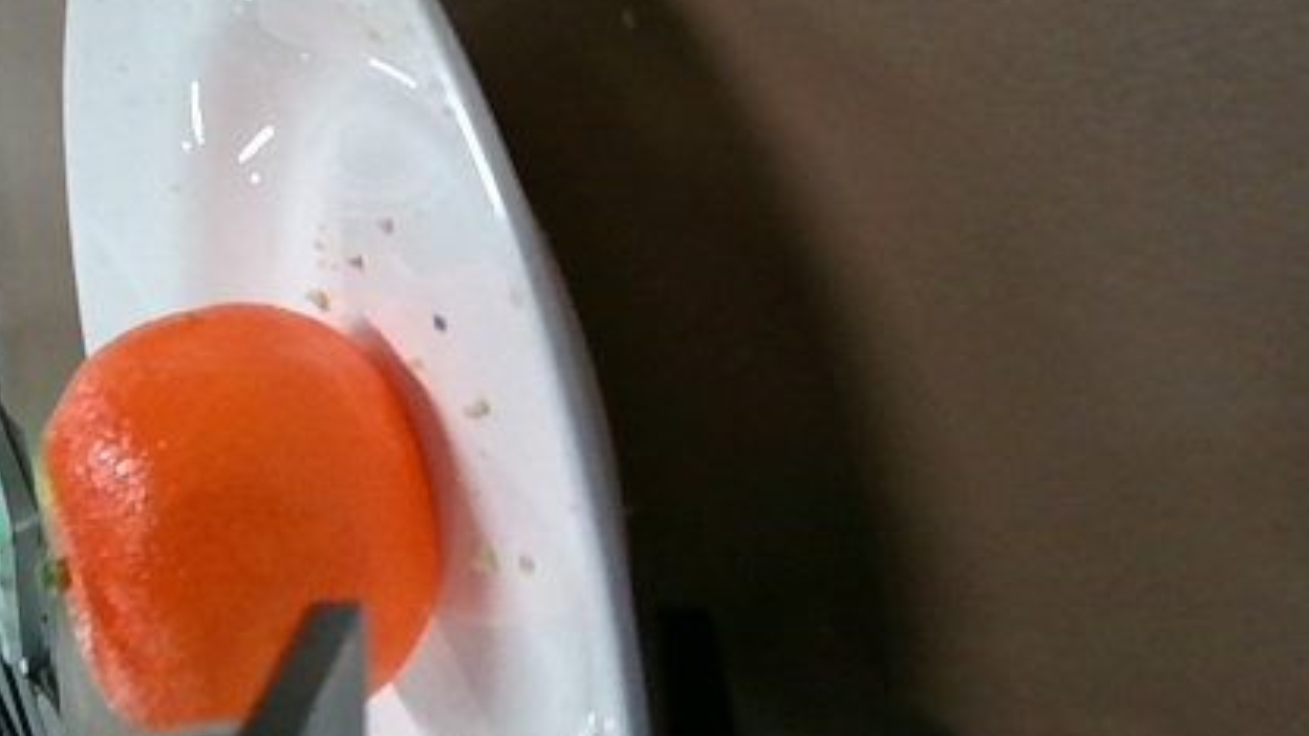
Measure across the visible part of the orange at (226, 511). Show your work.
Real size ~ 5.8 cm
Edge pixels: (59, 545), (423, 472)
Size in pixels = sqrt((423 - 59)**2 + (545 - 472)**2) = 371 px
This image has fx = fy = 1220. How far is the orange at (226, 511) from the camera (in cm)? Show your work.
Distance from the camera = focal length * real size / size in pixels = 1220 * 5.8 / 371 = 19.1 cm
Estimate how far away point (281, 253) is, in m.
0.25
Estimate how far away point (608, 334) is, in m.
0.16
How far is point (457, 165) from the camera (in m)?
0.18
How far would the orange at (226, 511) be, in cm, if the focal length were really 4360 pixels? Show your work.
Distance from the camera = focal length * real size / size in pixels = 4360 * 5.8 / 371 = 68.2 cm
